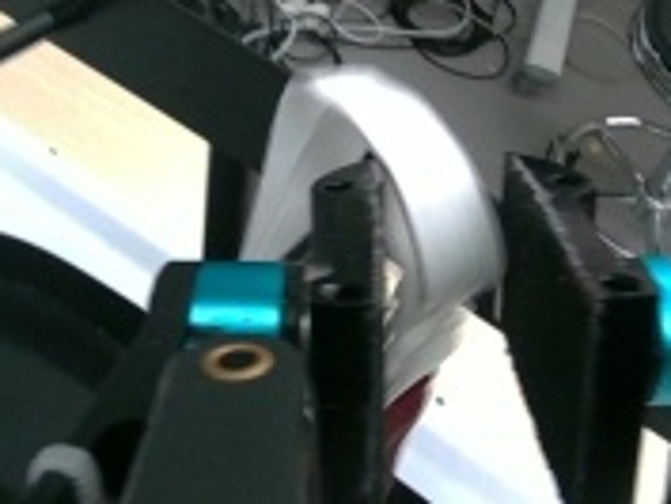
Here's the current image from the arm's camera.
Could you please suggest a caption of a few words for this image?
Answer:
Gripper close to a looped white object
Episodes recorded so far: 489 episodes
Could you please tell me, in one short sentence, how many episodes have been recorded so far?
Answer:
So far, 489 episodes have been recorded.
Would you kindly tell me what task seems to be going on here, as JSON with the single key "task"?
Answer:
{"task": "positioning an open gripper around a curved white object"}
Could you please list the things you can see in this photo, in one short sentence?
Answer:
I can see black gripper jaws with teal parts, a curved white band-like object, a light wooden surface, and tangled cables on a grey floor.
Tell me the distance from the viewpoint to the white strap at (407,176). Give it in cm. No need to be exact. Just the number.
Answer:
9
